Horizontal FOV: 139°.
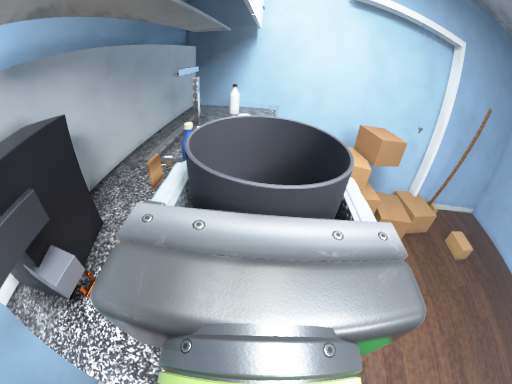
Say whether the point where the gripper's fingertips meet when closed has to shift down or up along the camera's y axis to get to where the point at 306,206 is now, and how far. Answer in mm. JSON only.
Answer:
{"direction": "down", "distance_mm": 30}

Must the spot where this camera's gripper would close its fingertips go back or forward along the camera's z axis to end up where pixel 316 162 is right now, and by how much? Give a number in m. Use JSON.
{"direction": "back", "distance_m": 0.018}

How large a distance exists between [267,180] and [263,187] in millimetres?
103

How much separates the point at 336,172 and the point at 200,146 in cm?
8.5

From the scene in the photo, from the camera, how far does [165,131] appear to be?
1.19m

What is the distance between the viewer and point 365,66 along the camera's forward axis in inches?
57.53

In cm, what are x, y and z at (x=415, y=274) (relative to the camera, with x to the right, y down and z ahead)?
(144.8, 74.9, 143.3)

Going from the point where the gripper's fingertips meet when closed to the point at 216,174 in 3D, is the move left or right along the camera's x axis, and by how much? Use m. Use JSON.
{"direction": "left", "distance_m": 0.022}

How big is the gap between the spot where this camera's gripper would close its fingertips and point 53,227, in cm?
49.5

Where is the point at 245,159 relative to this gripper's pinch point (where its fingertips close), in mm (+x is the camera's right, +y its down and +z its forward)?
(-15, -1, 0)

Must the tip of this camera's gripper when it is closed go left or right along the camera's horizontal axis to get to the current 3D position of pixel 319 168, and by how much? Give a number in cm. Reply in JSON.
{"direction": "right", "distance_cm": 3.7}

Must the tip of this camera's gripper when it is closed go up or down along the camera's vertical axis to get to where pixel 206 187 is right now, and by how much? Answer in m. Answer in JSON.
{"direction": "down", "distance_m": 0.022}

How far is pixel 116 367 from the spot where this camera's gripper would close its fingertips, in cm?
47.0

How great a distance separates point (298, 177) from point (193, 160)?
9.7 cm

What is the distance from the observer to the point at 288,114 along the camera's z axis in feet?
5.98

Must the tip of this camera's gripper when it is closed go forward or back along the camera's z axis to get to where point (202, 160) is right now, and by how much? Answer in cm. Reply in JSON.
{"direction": "back", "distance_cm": 3.0}

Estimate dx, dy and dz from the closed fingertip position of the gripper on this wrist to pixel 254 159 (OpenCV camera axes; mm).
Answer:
(-8, -1, 2)

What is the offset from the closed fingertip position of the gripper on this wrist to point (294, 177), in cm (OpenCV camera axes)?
(2.3, 1.3, 0.3)

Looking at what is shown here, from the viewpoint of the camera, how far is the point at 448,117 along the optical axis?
4.622ft

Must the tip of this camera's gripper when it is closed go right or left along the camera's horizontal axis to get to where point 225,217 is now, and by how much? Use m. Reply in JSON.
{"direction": "left", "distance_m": 0.018}
